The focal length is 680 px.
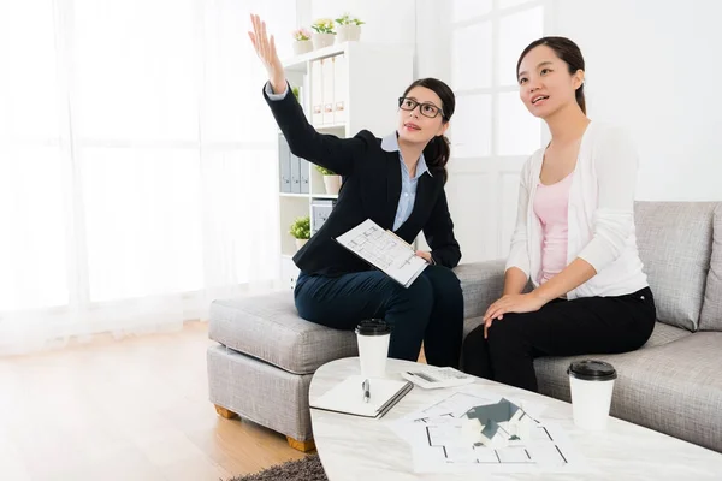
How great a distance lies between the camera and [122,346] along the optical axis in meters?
3.37

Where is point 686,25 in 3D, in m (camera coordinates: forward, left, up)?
(2.44, -1.16, 0.77)

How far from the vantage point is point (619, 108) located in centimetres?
270

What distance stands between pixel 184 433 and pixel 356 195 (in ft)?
3.08

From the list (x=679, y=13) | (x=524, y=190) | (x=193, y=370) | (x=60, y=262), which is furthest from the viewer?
(x=60, y=262)

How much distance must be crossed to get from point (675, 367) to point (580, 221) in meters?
0.46

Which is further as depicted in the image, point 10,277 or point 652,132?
point 10,277

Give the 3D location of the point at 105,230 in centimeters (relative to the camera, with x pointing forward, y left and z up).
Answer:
(357, 134, 5)

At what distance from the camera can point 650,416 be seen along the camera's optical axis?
1554mm

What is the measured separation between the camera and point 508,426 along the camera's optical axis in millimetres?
1142

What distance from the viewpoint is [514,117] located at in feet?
10.7

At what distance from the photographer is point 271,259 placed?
4.12 metres

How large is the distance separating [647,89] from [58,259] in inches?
111

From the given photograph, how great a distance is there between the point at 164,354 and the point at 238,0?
6.65 ft

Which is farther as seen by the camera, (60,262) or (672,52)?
(60,262)

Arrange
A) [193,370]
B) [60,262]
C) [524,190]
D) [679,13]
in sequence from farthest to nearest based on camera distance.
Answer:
[60,262], [193,370], [679,13], [524,190]

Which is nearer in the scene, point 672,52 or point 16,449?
point 16,449

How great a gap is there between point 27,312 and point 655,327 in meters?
2.82

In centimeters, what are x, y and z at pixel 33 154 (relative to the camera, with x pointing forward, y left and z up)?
(333, 159, 42)

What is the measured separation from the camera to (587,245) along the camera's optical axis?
70.3 inches

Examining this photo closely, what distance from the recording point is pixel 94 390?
8.82 feet

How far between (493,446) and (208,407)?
5.07 feet

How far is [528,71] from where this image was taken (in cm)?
189
